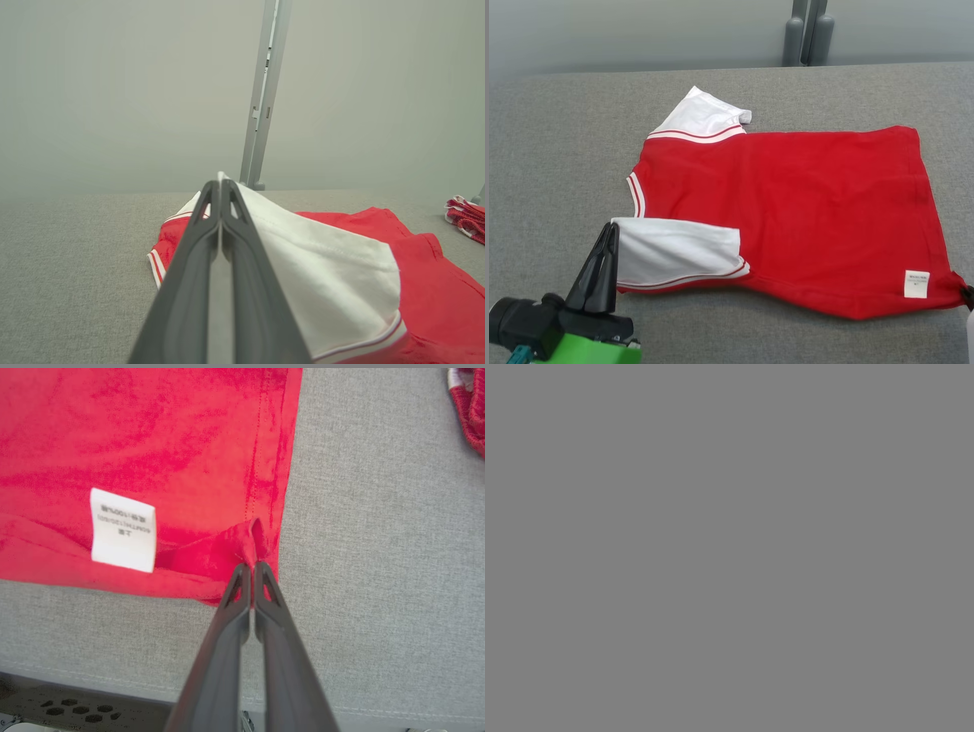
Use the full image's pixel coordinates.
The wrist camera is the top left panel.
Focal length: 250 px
More than 0.2 m between the camera and point x=97, y=83? Answer yes or no.
Answer:
yes
I want the one farther from the camera, point x=24, y=26 or point x=147, y=276.
Answer:
point x=24, y=26
Estimate the camera's range to point x=39, y=250. [m] Leave out the unit.
Answer:
0.277
Checking: how far is point x=39, y=250 from point x=97, y=83 in m? Leave out the unit.
Answer:
0.481
